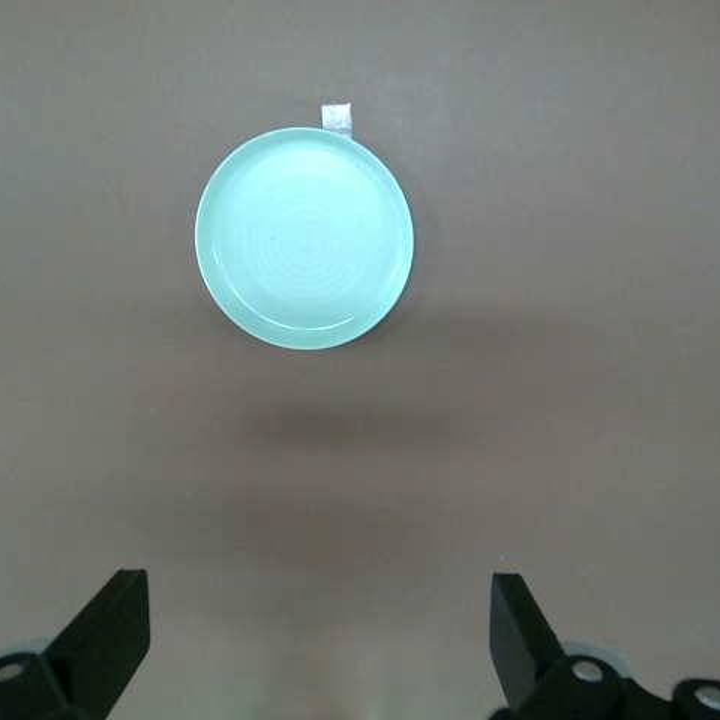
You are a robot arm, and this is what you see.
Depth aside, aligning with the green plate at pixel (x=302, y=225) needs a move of 3.9 centimeters left and 15.3 centimeters up.
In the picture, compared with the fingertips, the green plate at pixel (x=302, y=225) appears higher.
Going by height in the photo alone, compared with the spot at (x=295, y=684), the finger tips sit higher.
